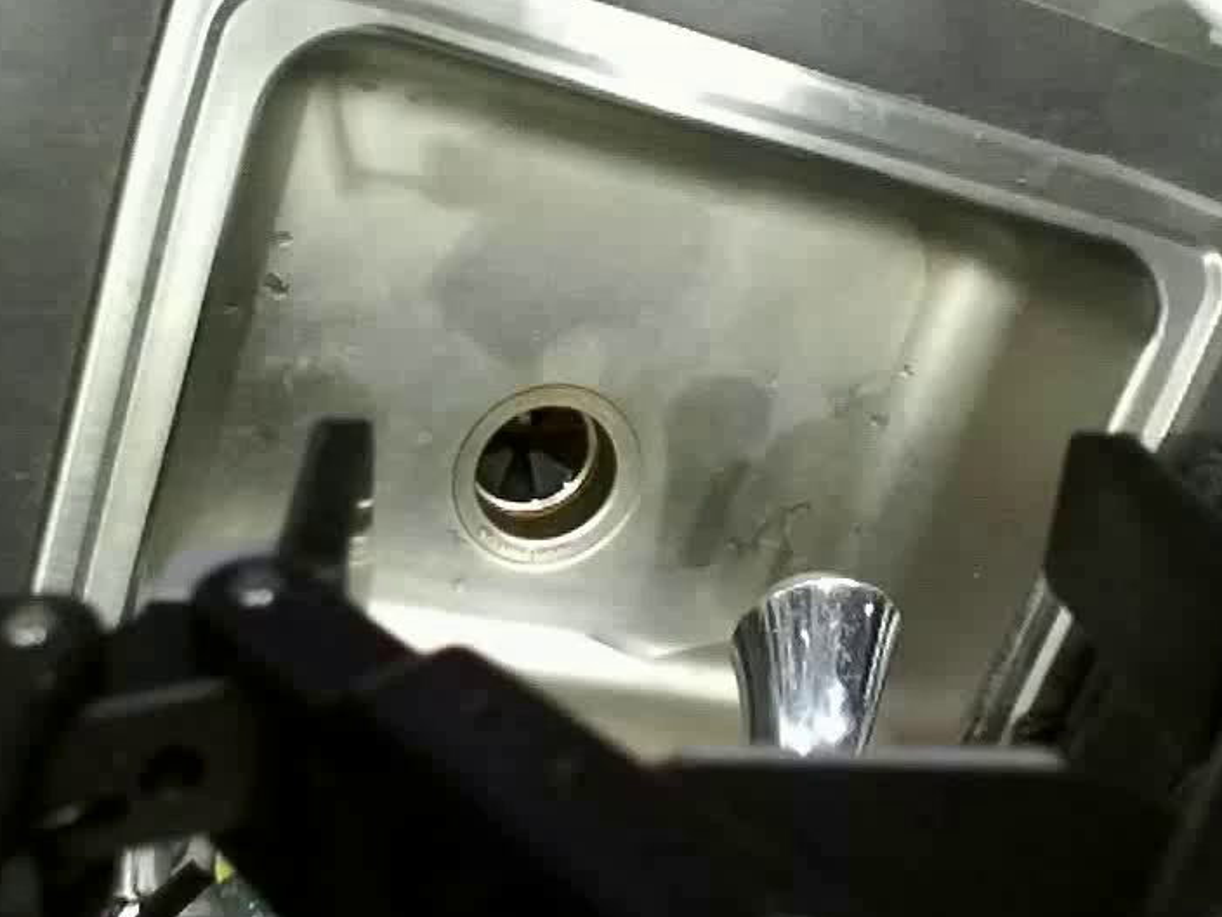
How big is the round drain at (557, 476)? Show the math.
Real size ≈ 10.5 cm
Opposite edges: (457, 476), (622, 476)
Size in pixels = 622 − 457 = 165 px
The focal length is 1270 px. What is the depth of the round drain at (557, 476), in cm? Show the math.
Distance = focal length × real size ÷ size in pixels = 1270 × 10.5 ÷ 165 = 80.8 cm
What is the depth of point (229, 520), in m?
0.70
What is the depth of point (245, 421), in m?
0.69
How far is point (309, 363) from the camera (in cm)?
69.1
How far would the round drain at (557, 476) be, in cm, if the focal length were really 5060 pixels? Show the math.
Distance = focal length × real size ÷ size in pixels = 5060 × 10.5 ÷ 165 = 322.0 cm
